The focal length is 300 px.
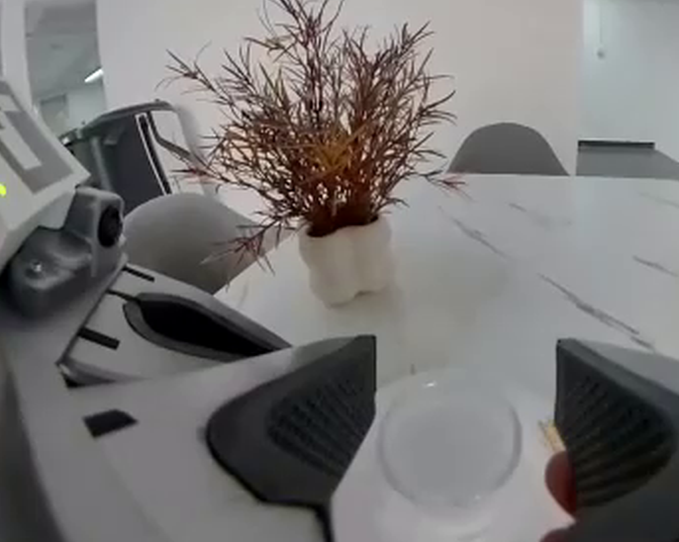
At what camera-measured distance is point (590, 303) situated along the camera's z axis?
0.671 feet

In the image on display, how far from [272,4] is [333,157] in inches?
53.17

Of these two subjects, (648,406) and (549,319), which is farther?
(549,319)

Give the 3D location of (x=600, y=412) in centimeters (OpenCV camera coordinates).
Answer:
(5.9, 4.0, 5.4)

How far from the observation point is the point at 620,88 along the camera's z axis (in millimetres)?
1982

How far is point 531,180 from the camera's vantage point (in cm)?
42.1

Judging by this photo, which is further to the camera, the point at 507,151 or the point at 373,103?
the point at 507,151

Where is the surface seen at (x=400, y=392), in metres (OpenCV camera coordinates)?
(0.040, 0.090, 0.218)

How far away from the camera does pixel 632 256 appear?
0.218m

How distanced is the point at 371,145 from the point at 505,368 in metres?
0.197

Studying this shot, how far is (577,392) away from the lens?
66 mm

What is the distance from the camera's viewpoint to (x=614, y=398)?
48 millimetres

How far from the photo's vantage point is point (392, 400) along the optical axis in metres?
0.216

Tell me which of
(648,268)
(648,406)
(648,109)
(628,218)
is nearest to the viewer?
(648,406)

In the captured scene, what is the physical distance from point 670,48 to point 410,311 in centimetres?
445.5

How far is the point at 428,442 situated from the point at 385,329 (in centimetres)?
10.8

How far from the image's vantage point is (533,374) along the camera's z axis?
185 millimetres

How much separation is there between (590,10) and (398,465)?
13.834ft

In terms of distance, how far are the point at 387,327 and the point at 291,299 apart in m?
0.119

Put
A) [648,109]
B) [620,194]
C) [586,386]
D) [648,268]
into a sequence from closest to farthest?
[586,386] < [648,268] < [620,194] < [648,109]

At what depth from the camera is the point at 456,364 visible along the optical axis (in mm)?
218

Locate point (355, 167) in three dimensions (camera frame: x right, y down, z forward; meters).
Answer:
(0.009, -0.080, 0.227)

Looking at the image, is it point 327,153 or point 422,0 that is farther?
point 422,0
